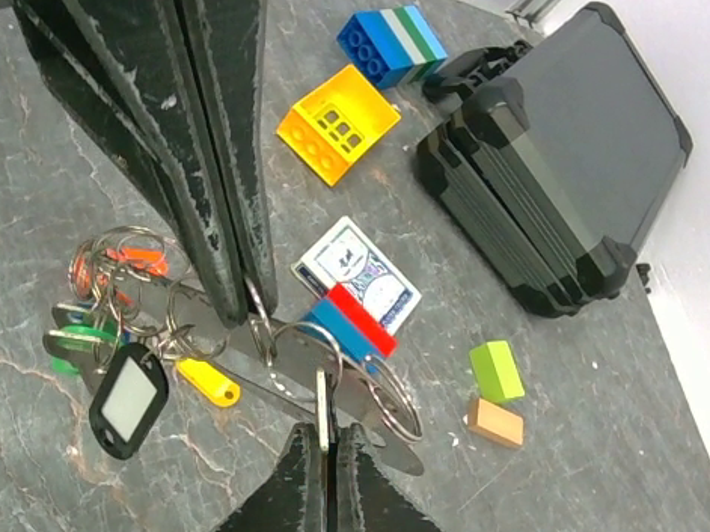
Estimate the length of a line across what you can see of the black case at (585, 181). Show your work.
Physical span ≈ 19.8 cm
Edge pixels: (501, 77), (640, 248)
Span in pixels = sqrt((640 - 501)^2 + (248 - 77)^2) = 220 px
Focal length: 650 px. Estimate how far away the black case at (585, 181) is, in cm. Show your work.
Depth = focal length * physical span / span in pixels = 650 * 19.8 / 220 = 58.5 cm
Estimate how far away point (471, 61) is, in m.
0.684
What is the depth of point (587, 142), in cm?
59.1
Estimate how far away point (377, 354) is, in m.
0.463
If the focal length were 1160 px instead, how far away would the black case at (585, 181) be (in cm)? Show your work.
Depth = focal length * physical span / span in pixels = 1160 * 19.8 / 220 = 104.4 cm
